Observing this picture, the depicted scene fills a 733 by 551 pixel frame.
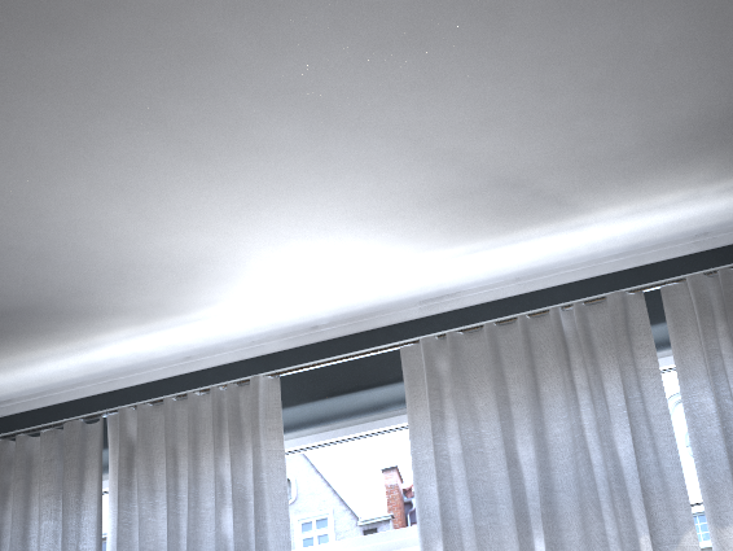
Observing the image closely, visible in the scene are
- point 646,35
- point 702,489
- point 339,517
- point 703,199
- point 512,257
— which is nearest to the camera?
point 646,35

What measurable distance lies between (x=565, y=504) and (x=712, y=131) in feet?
3.97

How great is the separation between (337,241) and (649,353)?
1053 mm

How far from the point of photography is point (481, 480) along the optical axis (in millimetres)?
3565

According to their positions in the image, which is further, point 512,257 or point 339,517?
point 339,517

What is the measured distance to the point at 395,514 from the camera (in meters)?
4.08

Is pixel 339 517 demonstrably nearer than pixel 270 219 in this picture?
No

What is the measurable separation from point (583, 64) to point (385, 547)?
1908 millimetres

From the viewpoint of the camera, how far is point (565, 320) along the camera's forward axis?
3.72 m

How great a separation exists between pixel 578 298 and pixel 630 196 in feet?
1.63

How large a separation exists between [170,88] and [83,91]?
0.68ft

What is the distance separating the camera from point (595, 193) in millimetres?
3541

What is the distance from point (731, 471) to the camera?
3.30 metres

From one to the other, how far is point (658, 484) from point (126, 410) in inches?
74.1

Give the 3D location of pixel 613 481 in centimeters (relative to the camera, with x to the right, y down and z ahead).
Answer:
(74, 62, 340)

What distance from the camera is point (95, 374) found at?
444 cm

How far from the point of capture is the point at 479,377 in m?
3.76

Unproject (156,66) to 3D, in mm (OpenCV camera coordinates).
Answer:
(-506, -504, 2831)

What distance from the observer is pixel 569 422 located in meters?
3.57

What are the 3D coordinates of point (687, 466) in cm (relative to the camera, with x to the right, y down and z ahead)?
(107, 64, 378)

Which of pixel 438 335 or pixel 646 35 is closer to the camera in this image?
pixel 646 35

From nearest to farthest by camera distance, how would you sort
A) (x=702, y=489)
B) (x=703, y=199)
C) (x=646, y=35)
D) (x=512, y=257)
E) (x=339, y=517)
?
(x=646, y=35)
(x=702, y=489)
(x=703, y=199)
(x=512, y=257)
(x=339, y=517)

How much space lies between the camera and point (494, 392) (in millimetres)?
3712
